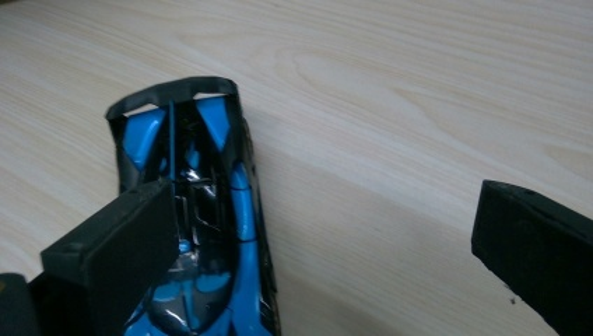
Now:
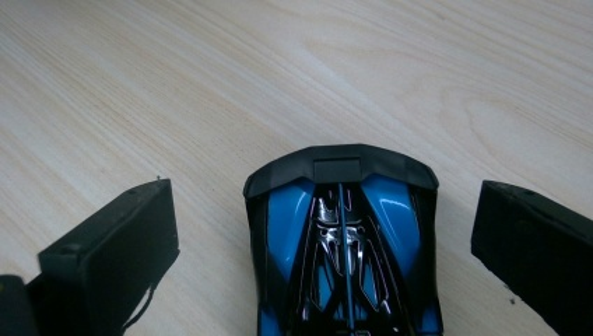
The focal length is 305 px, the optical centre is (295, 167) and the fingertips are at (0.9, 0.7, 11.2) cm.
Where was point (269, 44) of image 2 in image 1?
[151, 41]
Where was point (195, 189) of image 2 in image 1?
[90, 144]
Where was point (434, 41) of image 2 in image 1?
[271, 21]
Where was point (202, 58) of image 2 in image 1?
[99, 57]
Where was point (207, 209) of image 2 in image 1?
[100, 156]
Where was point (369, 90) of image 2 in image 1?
[224, 59]
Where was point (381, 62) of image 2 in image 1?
[233, 40]
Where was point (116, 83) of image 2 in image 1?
[30, 83]
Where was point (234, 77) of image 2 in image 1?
[123, 66]
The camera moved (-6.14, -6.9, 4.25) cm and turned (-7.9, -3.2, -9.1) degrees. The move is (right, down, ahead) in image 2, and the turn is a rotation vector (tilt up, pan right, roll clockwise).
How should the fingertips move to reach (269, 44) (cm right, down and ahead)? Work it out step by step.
Same point in image 1: (151, 41)
Lens distortion: small
Corrected for the turn = (151, 41) rotated by (7.9, 3.2, 9.1) degrees = (187, -29)
Disparity in x = 187 - 269 = -82 px
Pixels from centre = 187 - 295 = -108 px
Depth = (focal length * move right - pixels from centre * move ahead) / disparity = (305 * (-6.14) - (-108) * 4.25) / (-82) = (-1872.7 - (-459)) / (-82) = -1413.7 / (-82) = 17.2 cm
Right of the camera = (x - centre x) * depth / focal length = (269 - 295) * 17.2 / 305 = -1.5 cm
Down from the camera = (y - centre y) * depth / focal length = (44 - 167) * 17.2 / 305 = -6.9 cm
Offset = (right, down, depth) - fingertips = (-1.5, -6.9, 17.2) - (0.9, 0.7, 11.2) = (-2.4, -7.6, 6.0) cm
Would the fingertips close on that exact spot? no
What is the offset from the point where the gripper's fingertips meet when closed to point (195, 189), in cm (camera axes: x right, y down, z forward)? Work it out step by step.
Same point in image 1: (90, 144)
Lens distortion: small
Corrected for the turn = (90, 144) rotated by (7.9, 3.2, 9.1) degrees = (118, 72)
Disparity in y = 72 - 189 = -117 px
Pixels from centre = 72 - 167 = -95 px
Depth = (focal length * move down - pixels from centre * move ahead) / disparity = (305 * (-6.9) - (-95) * 4.25) / (-117) = (-2104.5 - (-403.75)) / (-117) = -1700.75 / (-117) = 14.5 cm
Right of the camera = (x - centre x) * depth / focal length = (195 - 295) * 14.5 / 305 = -4.8 cm
Down from the camera = (y - centre y) * depth / focal length = (189 - 167) * 14.5 / 305 = 1.0 cm
Offset = (right, down, depth) - fingertips = (-4.8, 1.0, 14.5) - (0.9, 0.7, 11.2) = (-5.7, 0.3, 3.3) cm
Would the fingertips close on that exact spot? no
